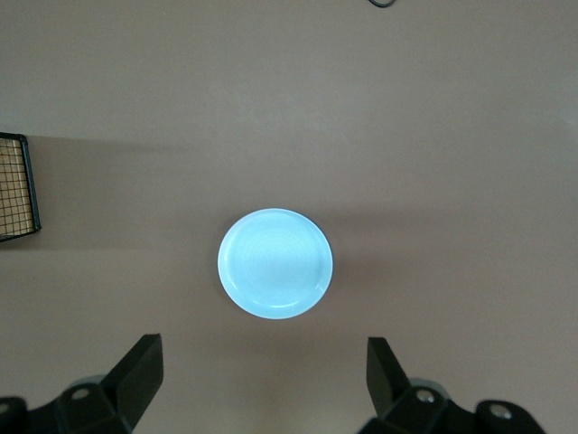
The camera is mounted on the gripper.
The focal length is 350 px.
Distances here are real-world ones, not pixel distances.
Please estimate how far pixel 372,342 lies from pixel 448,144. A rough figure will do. 47 cm
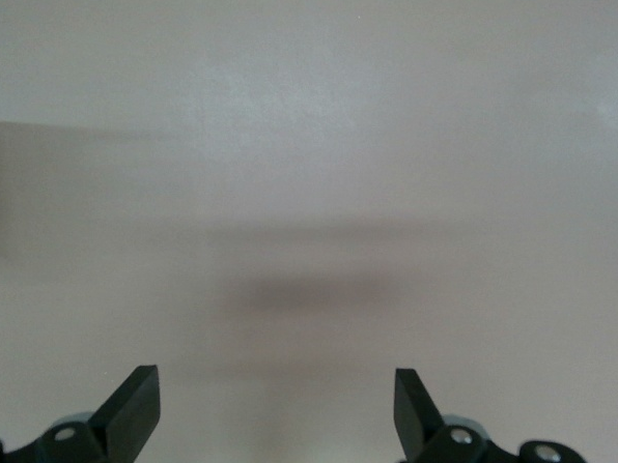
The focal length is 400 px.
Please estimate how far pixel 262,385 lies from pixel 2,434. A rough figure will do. 41 cm
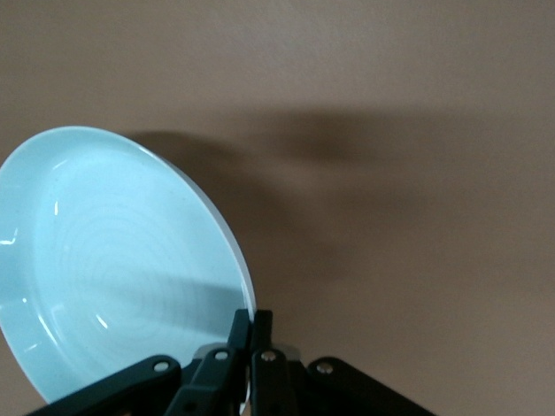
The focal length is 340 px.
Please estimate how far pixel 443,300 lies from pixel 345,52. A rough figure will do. 18 cm
